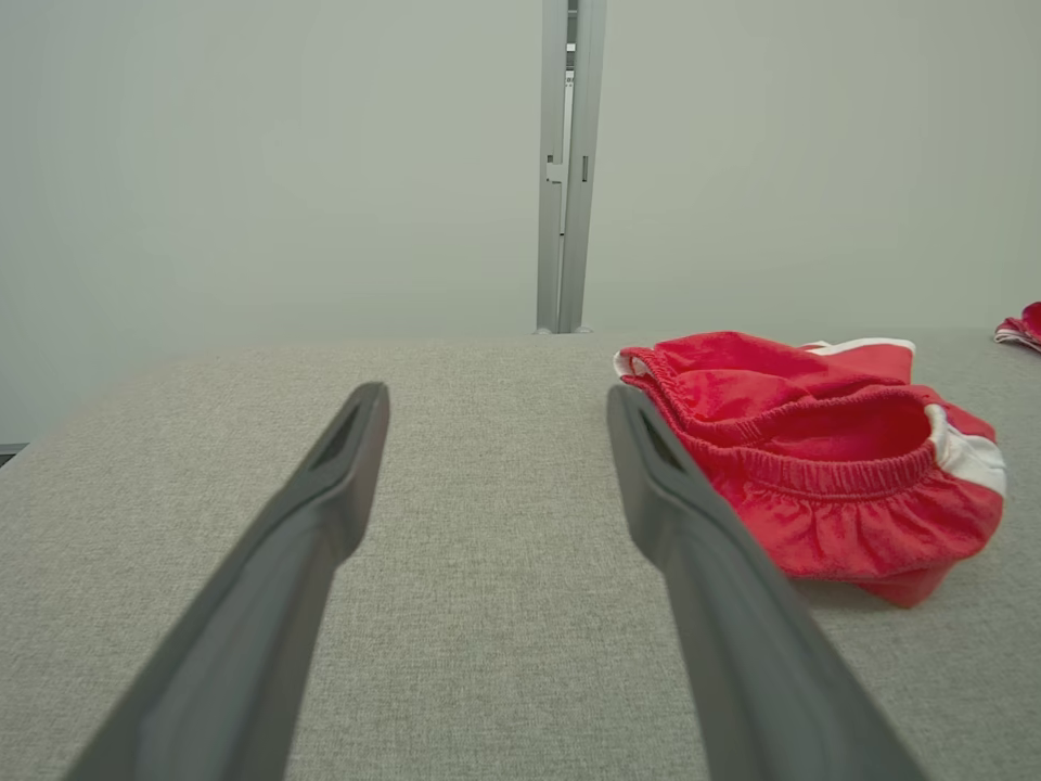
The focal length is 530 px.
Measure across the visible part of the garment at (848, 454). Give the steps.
Real size ~ 16.4 cm
Edge pixels: (749, 335), (946, 571)
Apparent size = sqrt((946 - 749)**2 + (571 - 335)**2) = 307 px
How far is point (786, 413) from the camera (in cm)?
26.6
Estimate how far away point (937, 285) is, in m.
0.849
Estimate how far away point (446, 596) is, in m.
0.249
